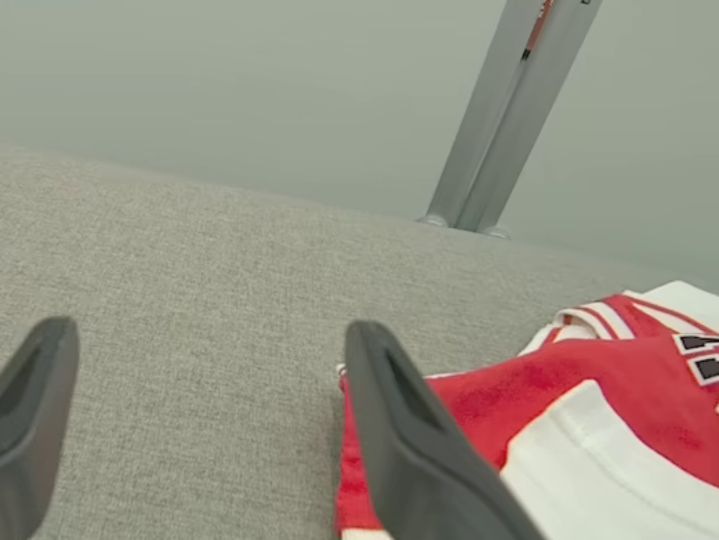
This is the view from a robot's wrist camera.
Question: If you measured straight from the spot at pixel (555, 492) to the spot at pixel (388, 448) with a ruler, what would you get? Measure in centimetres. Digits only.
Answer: 15.3

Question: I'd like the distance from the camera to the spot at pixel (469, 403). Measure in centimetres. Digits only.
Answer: 23.2

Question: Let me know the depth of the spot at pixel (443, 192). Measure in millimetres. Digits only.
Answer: 748

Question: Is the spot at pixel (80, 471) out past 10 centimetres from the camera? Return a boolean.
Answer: True

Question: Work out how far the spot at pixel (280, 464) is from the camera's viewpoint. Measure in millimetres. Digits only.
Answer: 223

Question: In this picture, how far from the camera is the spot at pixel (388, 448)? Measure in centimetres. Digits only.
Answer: 8.4

